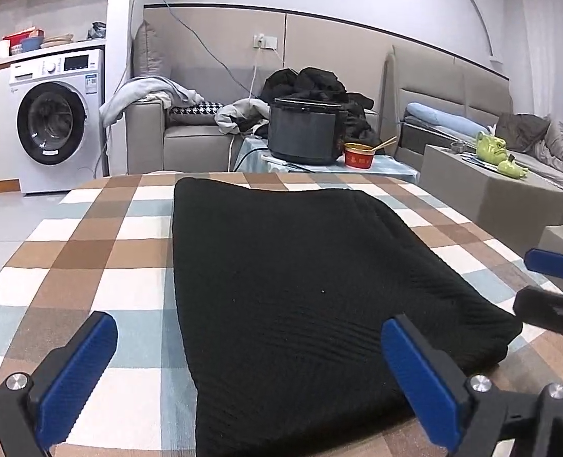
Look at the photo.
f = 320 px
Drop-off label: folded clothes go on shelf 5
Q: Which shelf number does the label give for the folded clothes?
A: Shelf 5
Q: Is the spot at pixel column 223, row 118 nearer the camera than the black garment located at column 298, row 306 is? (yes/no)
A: no
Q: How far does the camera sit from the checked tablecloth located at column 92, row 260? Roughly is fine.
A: 1 foot
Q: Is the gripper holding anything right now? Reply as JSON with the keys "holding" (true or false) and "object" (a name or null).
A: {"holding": false, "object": null}
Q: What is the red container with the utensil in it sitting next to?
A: A big dark cooker-like pot
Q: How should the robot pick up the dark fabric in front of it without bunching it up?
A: Pinch it gently at two corners or edges and lift slowly so it stays flat.
